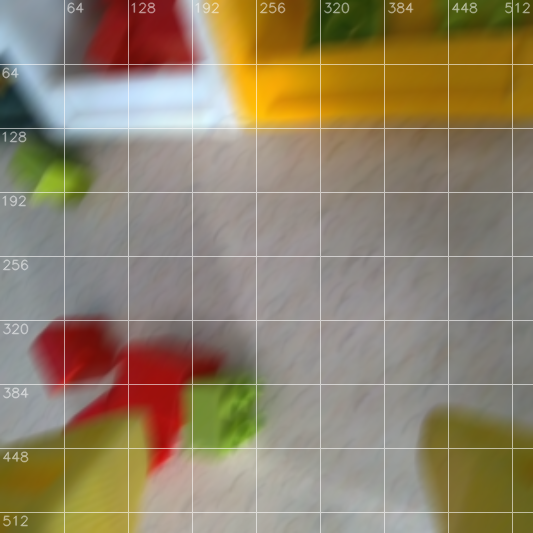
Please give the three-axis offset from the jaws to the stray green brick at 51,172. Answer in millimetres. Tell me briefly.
130 mm to the left, 14 mm up and 174 mm forward, gripper frame.
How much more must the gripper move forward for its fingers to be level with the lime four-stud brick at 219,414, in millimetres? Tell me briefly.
I'd say 72 mm.
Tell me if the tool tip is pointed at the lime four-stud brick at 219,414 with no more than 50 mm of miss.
no
